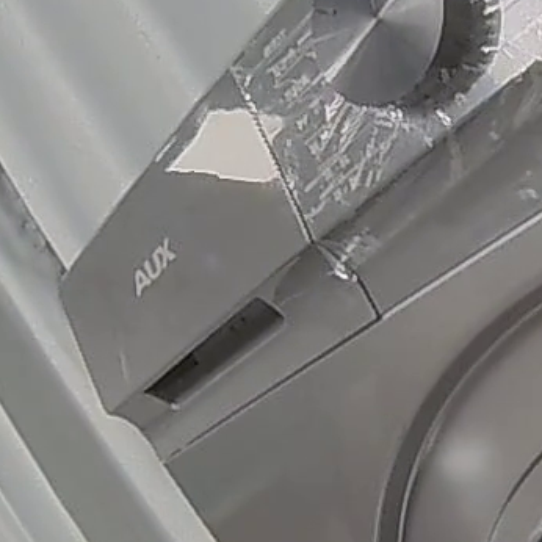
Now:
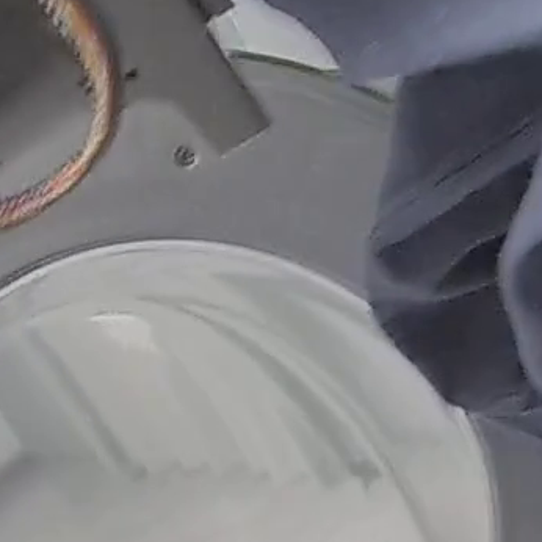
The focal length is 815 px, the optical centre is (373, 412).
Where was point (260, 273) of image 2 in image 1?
out of view
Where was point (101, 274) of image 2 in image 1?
out of view
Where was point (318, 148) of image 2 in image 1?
out of view
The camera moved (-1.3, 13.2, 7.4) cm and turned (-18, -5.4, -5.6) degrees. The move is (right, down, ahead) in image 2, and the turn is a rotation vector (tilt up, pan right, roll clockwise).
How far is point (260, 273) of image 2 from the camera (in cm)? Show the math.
Same point in image 1: out of view, so can't triangulate
Depth by eye ≈ 34.6 cm
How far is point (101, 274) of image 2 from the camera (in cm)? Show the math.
Same point in image 1: out of view, so can't triangulate
Depth by eye ≈ 33.7 cm
